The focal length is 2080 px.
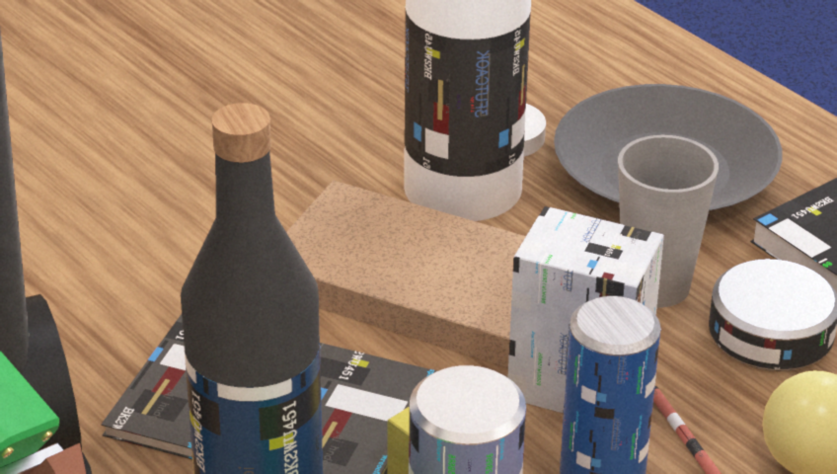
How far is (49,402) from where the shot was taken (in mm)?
1160

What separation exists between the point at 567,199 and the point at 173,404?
1.187 ft

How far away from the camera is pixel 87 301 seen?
1.435 metres

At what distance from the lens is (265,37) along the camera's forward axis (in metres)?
1.719

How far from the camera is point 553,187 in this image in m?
1.551

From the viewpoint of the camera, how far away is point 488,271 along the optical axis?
1425 millimetres

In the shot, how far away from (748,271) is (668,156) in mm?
95

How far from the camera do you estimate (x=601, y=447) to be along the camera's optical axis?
1237 millimetres

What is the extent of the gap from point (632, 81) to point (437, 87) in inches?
10.65

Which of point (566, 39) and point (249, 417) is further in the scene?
point (566, 39)

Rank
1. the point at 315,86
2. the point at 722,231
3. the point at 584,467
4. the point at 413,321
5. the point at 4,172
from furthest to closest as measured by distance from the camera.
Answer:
the point at 315,86 > the point at 722,231 > the point at 413,321 > the point at 584,467 > the point at 4,172

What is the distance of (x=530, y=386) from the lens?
134.4 centimetres

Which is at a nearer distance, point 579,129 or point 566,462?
point 566,462

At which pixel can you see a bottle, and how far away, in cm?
(251, 321), 111.3 cm

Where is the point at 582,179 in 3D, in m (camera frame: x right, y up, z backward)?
(0.120, 0.042, -1.521)

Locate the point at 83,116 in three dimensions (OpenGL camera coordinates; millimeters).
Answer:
(-262, 94, -1621)

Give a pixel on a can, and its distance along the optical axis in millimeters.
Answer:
[773, 315], 1375 millimeters

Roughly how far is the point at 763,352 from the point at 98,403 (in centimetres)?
43.8

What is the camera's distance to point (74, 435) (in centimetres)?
117.2
